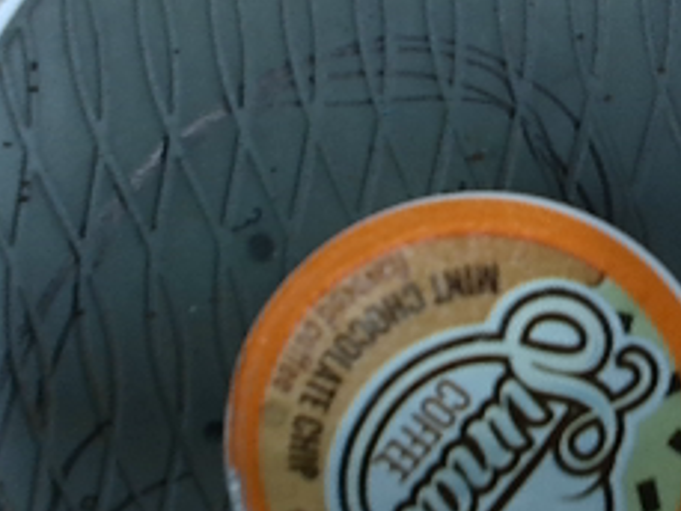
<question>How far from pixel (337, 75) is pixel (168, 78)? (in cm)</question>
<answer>Roughly 2.4 centimetres in a straight line.</answer>
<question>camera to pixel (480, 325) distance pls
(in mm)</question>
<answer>About 88 millimetres from the camera.</answer>
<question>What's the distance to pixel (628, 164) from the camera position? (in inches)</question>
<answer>5.1 inches or so.</answer>
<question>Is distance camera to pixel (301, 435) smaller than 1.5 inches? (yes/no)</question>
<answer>no</answer>
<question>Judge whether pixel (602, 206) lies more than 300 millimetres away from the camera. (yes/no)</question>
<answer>no</answer>
